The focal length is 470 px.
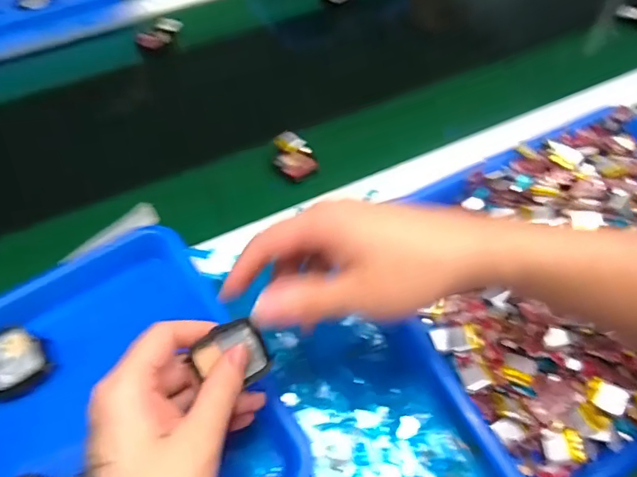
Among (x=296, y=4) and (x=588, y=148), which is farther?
(x=296, y=4)

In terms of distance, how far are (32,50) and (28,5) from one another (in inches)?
3.09

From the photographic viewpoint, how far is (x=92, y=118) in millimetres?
883

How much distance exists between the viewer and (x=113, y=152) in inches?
36.37

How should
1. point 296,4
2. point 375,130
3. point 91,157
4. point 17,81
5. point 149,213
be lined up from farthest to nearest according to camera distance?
point 375,130 → point 91,157 → point 296,4 → point 17,81 → point 149,213

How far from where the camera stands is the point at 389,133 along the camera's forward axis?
101.6cm

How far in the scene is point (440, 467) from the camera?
32.1 centimetres

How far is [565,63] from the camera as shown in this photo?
1.193 m

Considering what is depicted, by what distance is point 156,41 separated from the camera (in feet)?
1.957

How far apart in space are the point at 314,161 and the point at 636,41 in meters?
1.047

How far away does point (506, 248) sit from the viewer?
234 mm

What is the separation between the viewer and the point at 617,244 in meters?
0.234

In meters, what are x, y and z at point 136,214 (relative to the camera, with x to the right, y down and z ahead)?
(-0.167, -0.022, 0.431)

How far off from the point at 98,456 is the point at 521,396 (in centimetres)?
26.5

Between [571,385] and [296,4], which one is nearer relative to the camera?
[571,385]

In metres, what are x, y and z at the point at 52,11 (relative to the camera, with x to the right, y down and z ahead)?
(-0.349, -0.298, 0.616)

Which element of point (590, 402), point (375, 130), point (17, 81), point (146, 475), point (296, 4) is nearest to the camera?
point (146, 475)

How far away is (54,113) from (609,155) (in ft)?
2.776

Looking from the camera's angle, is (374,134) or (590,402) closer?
(590,402)

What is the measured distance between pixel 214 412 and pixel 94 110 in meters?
0.807

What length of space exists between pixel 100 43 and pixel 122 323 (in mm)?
432

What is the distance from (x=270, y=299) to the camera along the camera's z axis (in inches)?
9.65

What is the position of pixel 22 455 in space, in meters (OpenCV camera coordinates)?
(-0.207, 0.153, 0.330)
